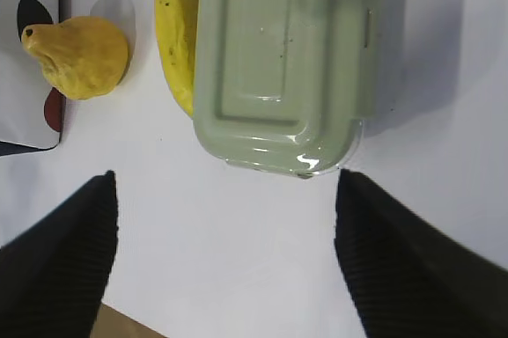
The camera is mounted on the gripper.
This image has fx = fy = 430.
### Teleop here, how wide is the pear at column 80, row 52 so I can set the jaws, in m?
Approx. 0.069 m

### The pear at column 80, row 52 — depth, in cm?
Approx. 34.7 cm

